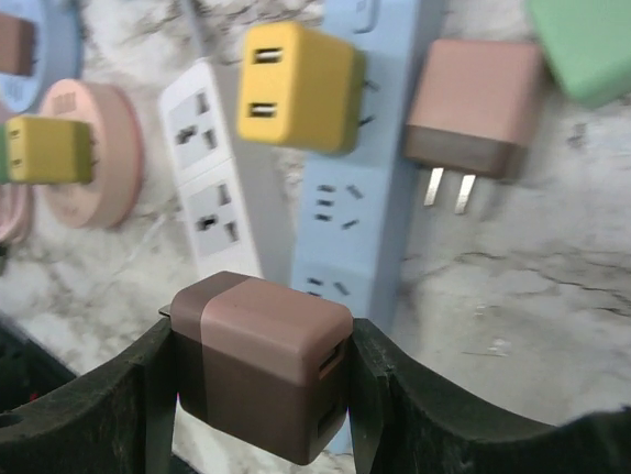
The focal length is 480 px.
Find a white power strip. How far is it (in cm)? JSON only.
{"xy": [237, 220], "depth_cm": 24.0}
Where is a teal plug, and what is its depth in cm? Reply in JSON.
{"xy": [616, 43], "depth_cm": 13.7}
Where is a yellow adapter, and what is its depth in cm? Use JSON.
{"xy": [302, 77], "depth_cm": 15.9}
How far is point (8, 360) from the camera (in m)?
0.495
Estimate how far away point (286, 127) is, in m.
0.161
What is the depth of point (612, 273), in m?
0.166
